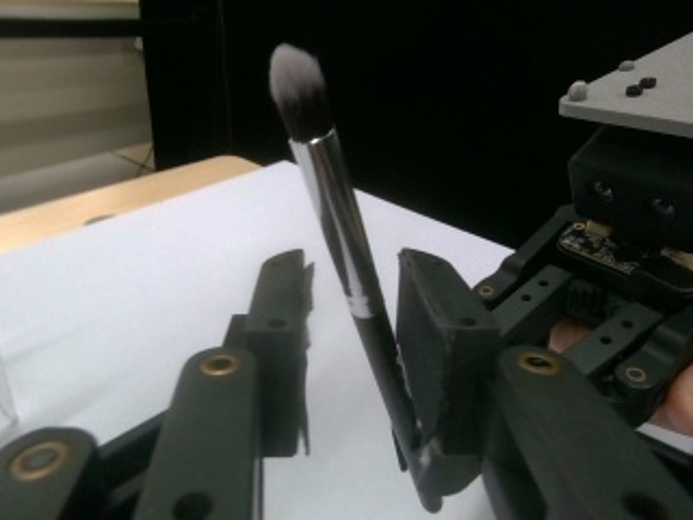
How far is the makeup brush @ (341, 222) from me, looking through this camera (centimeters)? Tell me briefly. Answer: Measured from the camera, the makeup brush @ (341, 222) is 8.4 cm away.
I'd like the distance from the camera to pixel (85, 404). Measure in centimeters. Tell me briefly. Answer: Measured from the camera, pixel (85, 404) is 25.0 cm away.
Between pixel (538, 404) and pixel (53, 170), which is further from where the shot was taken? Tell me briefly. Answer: Of pixel (53, 170) and pixel (538, 404), the one farther from the camera is pixel (53, 170).
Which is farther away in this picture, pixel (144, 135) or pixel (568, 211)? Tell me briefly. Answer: Of pixel (144, 135) and pixel (568, 211), the one with the larger depth is pixel (144, 135).
